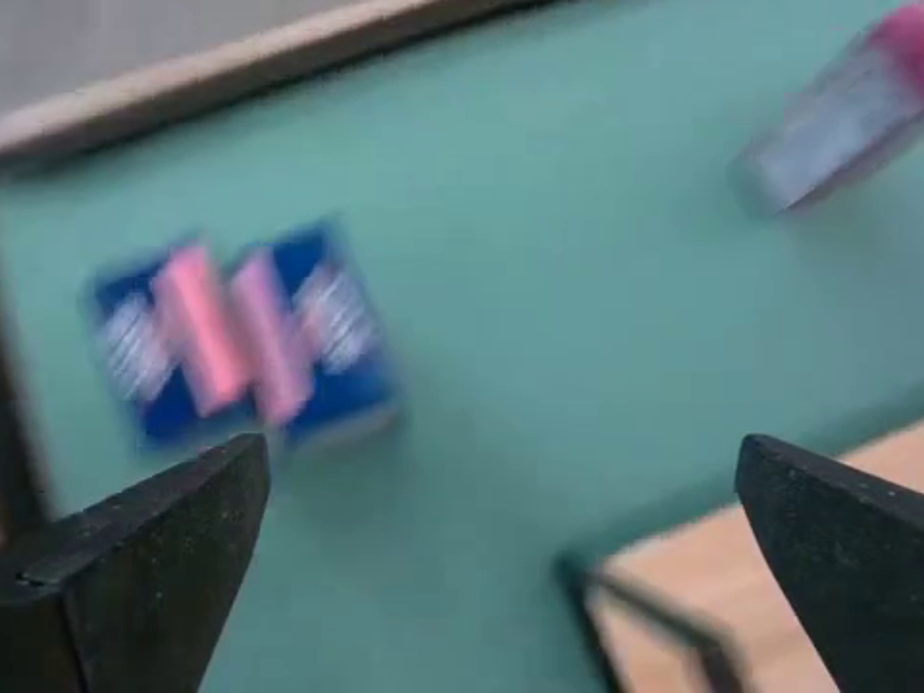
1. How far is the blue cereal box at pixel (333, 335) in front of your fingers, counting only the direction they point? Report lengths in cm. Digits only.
11.2
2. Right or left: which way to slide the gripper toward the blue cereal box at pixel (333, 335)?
left
